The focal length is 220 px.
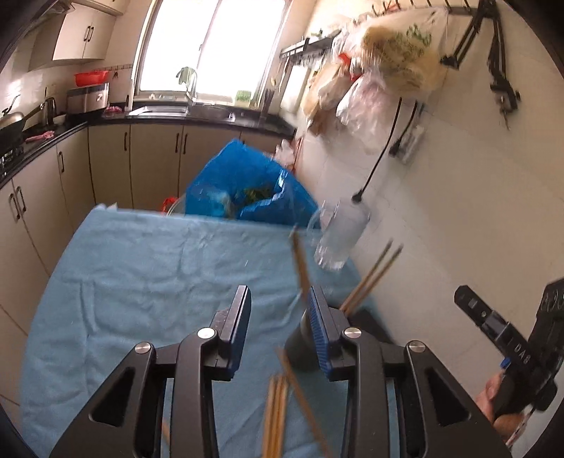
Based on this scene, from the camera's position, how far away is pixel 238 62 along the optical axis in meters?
1.38

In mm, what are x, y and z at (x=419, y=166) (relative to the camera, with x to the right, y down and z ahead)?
(372, -187, 473)

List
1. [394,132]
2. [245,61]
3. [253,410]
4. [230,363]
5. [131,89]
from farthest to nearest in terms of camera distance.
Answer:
[245,61] → [131,89] → [394,132] → [253,410] → [230,363]

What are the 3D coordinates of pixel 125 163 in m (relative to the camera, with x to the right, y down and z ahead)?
(-1.047, -0.487, 1.136)

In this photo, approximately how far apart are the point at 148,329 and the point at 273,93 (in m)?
1.76

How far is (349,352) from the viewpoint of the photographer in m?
0.07

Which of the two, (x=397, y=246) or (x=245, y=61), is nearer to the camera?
(x=397, y=246)

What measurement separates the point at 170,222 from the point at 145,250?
106mm

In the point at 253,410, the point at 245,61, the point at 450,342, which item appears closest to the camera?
the point at 253,410

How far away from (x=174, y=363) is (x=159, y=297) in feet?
1.02

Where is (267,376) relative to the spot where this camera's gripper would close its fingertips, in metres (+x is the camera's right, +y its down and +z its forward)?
(-0.019, 0.177, 0.145)

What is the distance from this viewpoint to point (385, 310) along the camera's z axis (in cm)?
55.9

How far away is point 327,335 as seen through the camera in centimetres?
7.8

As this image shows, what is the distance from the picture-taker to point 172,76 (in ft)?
4.35

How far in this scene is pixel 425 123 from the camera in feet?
1.42

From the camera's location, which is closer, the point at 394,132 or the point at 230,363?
the point at 230,363

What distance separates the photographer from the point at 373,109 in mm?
543

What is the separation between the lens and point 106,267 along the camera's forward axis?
31.6cm

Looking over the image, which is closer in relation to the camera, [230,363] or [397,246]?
[230,363]

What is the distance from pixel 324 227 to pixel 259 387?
1.301 ft

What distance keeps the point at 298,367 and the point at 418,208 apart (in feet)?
1.55

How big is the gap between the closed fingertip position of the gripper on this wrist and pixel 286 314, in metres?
0.27

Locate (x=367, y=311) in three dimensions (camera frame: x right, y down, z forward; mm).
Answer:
(188, 163, 423)

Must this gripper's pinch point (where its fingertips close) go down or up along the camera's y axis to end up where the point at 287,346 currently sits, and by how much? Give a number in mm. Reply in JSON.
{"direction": "down", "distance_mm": 137}

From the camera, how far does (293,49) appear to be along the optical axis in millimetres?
1046

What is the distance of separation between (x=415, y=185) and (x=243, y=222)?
0.47 m

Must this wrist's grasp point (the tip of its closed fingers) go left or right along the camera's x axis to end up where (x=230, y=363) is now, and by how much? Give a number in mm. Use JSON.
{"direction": "left", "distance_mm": 18}
